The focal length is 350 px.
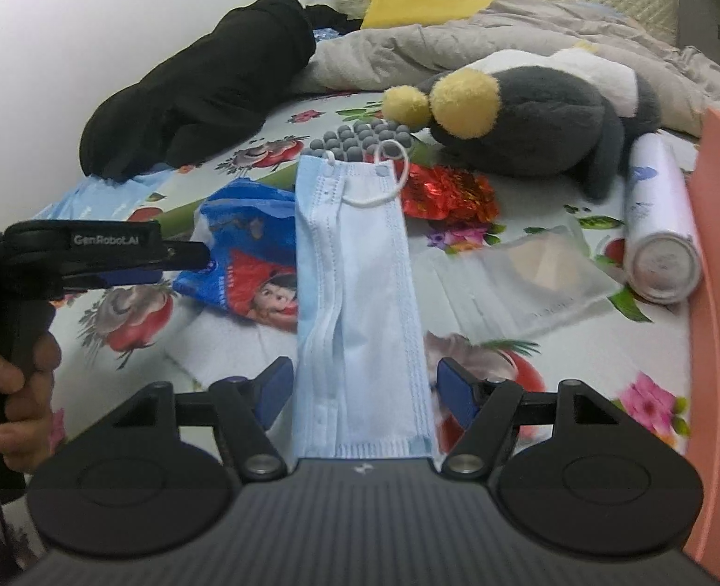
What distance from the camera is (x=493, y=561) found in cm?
3.4

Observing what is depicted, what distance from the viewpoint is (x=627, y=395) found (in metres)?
0.14

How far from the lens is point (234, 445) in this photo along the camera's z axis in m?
0.06

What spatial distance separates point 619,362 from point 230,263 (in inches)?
10.23

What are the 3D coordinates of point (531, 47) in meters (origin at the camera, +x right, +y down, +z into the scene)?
(0.262, -0.373, 0.379)

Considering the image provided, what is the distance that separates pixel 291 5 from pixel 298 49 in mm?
86

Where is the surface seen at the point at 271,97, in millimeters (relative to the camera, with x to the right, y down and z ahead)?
(-153, -330, 508)

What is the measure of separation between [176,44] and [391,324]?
1.67m

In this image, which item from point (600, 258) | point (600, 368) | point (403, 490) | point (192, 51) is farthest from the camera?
point (192, 51)

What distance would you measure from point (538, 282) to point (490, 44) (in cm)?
43.9

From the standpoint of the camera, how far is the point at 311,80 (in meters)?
0.55

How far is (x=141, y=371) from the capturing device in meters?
0.20

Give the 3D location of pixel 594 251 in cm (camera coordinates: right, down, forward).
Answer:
(17.5, -2.9, 21.3)

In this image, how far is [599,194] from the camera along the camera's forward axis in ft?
0.81

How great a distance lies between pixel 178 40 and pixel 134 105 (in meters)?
1.14

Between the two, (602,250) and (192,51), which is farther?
(192,51)

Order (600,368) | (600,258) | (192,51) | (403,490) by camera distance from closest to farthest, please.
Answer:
(403,490) → (600,368) → (600,258) → (192,51)

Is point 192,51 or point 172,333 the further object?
point 192,51

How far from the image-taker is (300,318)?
0.17 meters

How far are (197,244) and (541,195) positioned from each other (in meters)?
0.27

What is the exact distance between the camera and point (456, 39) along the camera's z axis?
42.4cm

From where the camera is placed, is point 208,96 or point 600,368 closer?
point 600,368

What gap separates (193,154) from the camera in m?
0.43
